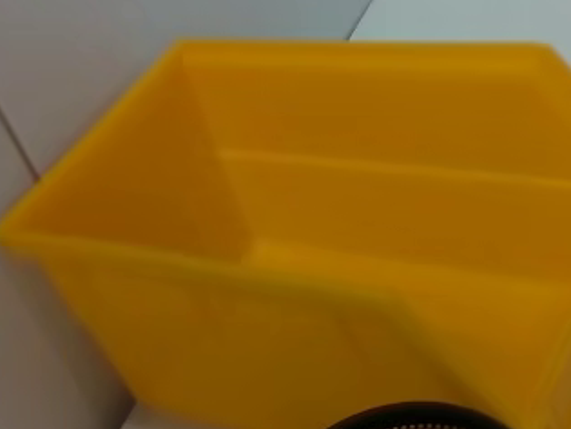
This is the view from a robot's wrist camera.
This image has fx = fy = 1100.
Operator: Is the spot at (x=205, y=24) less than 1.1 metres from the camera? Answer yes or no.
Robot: yes
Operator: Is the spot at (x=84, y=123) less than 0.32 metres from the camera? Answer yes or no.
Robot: no
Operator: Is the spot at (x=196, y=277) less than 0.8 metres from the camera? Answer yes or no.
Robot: yes
